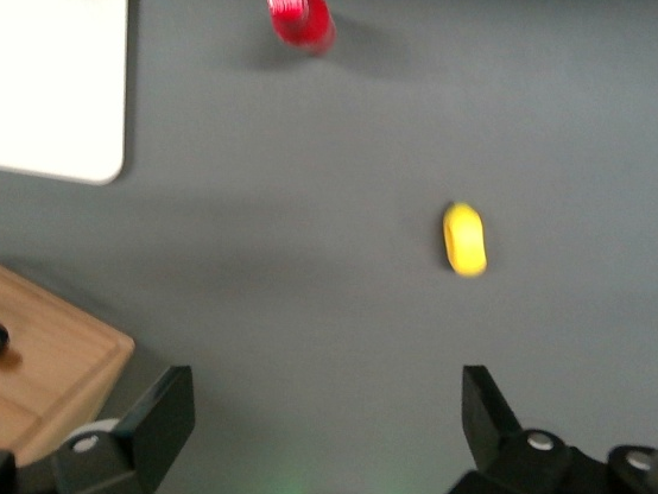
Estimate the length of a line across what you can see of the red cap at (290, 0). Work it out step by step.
Real size ≈ 2.8 cm
Edges: (267, 0), (307, 0)
Size in pixels = 307 - 267 = 40 px
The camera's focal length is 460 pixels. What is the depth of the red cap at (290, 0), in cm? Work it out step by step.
Depth = focal length · real size / size in pixels = 460 · 2.8 / 40 = 32.2 cm
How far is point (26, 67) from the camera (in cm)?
51.2
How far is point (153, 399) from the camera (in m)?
0.117
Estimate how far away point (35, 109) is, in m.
0.524
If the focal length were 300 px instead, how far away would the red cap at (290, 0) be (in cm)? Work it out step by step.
Depth = focal length · real size / size in pixels = 300 · 2.8 / 40 = 21.0 cm
